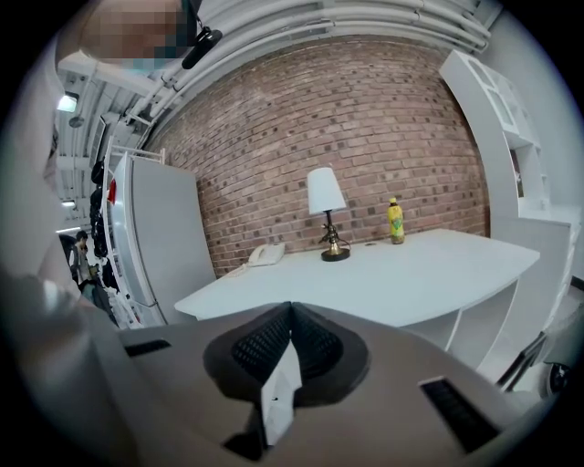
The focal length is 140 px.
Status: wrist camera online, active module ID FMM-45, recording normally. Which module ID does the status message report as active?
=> The active module ID is FMM-45.
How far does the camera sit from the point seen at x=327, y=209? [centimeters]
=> 50.8 cm
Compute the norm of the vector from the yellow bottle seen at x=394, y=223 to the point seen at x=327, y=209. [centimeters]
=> 33.2 cm
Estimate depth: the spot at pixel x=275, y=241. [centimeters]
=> 88.3 cm
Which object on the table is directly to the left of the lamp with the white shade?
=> A pale desk telephone is to the left of the lamp.
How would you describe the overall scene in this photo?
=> A white table with a curved edge stands against a brick wall, with a few everyday items on top. A tall pale cabinet or fridge is on the left and white shelving is on the right. Pipes run across the ceiling, and a person whose face is blurred is partly visible at the upper left.
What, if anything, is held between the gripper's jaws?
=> No object can be seen held in the gripper, which is over the near side of the scene.
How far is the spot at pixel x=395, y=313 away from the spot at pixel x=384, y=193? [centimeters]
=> 69.2 cm
